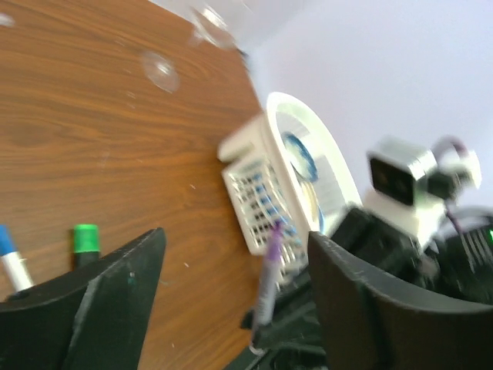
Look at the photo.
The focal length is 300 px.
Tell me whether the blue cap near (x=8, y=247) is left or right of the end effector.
left
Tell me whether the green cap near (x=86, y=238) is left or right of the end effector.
left
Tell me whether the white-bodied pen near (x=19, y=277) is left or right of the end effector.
left
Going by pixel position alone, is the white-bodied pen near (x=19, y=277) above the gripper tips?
no
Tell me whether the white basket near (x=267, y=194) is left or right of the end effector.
right
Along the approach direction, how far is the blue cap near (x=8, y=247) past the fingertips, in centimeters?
7.1 cm
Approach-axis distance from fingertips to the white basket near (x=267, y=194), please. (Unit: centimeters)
26.4 cm
